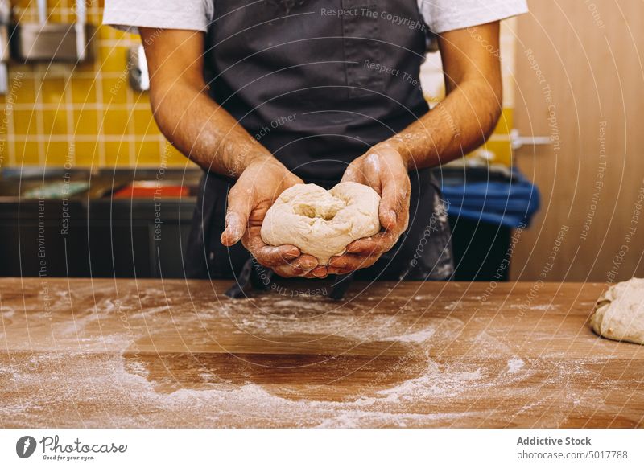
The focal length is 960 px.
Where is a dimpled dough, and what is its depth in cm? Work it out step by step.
Pixel: (322, 218)
Opposite edges: (262, 227), (377, 209)
Span in pixels = √((377 - 262)² + (227 - 209)²) = 116 px
Actual span ≈ 15.0 cm
Distance from the camera = focal length × actual span / span in pixels = 960 × 15.0 / 116 = 124.1 cm
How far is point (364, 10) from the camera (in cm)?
148.7
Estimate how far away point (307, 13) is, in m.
1.487
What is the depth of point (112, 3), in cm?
148.6
